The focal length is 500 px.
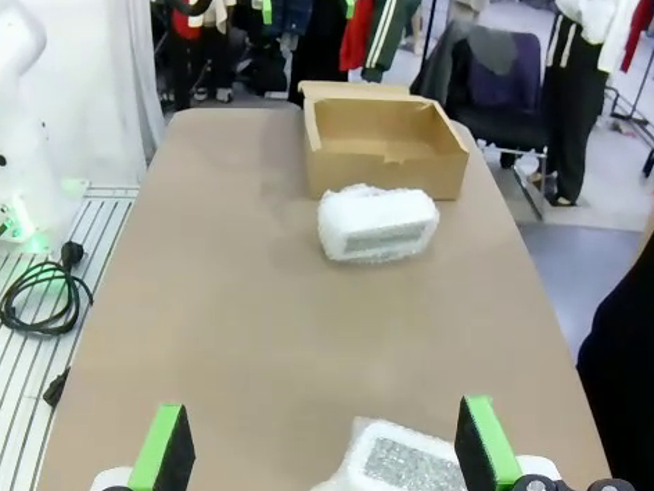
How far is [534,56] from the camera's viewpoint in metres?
2.35

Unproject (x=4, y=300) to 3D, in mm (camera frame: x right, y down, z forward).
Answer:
(-531, 84, 712)

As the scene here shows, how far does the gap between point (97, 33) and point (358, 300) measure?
4.175ft

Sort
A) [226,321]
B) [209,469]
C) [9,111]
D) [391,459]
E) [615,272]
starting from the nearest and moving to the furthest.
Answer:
[391,459]
[209,469]
[226,321]
[9,111]
[615,272]

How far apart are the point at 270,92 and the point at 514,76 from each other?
1.54 meters

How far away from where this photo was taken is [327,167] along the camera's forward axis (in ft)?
2.46

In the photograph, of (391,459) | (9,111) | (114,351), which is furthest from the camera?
(9,111)

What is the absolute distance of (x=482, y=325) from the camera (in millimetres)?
600

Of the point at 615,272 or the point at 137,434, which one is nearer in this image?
the point at 137,434

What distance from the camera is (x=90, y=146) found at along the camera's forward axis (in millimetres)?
1647

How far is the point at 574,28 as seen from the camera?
1.99 metres

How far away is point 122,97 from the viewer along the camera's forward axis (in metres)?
1.65

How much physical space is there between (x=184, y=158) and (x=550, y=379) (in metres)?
0.66

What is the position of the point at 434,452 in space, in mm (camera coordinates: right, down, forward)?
(95, 180, 410)

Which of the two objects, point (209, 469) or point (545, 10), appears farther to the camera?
point (545, 10)

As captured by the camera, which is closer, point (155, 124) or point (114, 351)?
point (114, 351)

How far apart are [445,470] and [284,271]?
0.34m

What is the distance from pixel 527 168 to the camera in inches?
105.48

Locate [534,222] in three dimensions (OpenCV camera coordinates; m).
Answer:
(1.009, -0.119, 2.324)

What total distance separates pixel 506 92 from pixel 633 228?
3.285 feet

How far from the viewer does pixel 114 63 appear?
147.5 centimetres

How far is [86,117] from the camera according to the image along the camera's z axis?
156.7 cm

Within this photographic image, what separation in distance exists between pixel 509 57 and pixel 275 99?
143.8 centimetres
